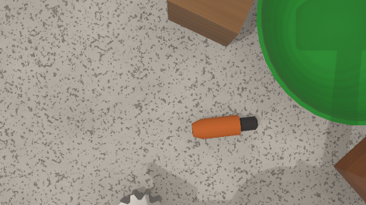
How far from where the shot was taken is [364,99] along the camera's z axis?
248 mm

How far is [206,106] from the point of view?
0.869 feet

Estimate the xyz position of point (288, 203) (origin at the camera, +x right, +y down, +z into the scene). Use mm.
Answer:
(84, 81, 266)

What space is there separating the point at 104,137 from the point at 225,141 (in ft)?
0.309

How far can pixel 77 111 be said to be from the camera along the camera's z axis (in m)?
0.262

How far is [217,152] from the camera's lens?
265mm

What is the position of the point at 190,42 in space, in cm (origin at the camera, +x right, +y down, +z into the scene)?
(0.6, -4.6, 26.5)

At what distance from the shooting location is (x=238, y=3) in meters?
0.216

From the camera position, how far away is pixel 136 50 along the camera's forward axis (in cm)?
26.3

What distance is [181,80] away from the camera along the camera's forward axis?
10.41 inches

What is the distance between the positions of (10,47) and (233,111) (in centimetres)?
17.5

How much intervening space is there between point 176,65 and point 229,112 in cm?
5.5

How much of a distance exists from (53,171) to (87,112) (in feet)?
0.171

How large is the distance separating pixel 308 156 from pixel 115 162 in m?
0.152

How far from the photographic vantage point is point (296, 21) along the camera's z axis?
0.263 metres

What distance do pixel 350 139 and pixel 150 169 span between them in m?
0.161

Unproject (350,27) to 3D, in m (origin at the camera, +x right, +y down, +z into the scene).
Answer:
(0.130, -0.058, 0.264)

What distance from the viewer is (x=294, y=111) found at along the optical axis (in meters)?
0.267
